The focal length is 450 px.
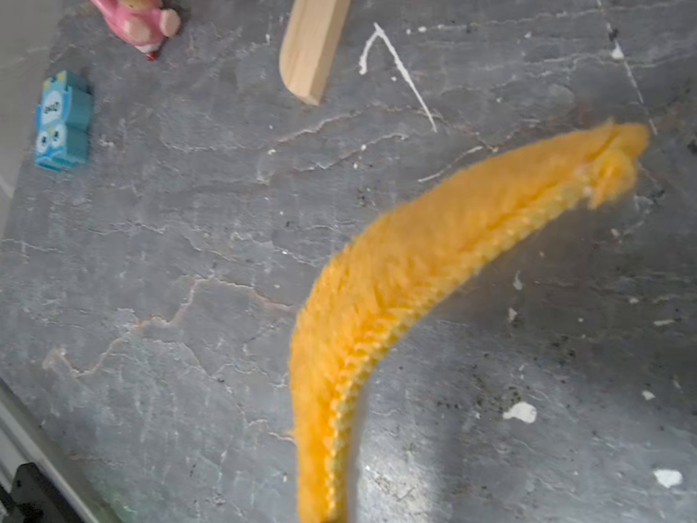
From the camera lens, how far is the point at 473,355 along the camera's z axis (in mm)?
201

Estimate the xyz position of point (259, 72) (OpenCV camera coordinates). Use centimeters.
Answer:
(-5.7, -10.9, 29.0)

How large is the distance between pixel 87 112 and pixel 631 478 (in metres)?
0.434

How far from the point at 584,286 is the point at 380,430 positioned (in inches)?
4.34

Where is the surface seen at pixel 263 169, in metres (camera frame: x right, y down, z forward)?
(-0.053, -0.052, 0.278)

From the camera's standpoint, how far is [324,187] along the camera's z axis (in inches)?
9.98

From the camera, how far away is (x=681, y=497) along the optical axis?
15.8 centimetres

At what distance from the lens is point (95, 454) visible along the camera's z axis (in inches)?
12.96

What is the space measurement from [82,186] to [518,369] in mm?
362

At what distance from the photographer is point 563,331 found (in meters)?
0.185

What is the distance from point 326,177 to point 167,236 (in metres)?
0.132

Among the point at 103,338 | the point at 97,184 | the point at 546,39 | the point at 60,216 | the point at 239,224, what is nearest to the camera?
the point at 546,39

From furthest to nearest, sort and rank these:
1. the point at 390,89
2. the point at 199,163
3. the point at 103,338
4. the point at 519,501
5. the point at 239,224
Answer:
the point at 103,338 → the point at 199,163 → the point at 239,224 → the point at 390,89 → the point at 519,501

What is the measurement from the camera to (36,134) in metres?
0.416

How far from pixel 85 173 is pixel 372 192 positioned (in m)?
0.273

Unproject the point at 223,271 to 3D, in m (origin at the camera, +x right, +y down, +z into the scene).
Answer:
(-0.079, 0.007, 0.284)

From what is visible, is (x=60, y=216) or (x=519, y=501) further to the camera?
(x=60, y=216)

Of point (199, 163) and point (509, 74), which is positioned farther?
point (199, 163)

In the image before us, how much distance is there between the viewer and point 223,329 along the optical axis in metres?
0.278

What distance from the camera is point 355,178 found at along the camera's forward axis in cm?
24.4

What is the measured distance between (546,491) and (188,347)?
0.219m

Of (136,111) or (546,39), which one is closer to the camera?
(546,39)

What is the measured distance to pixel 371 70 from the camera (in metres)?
0.248
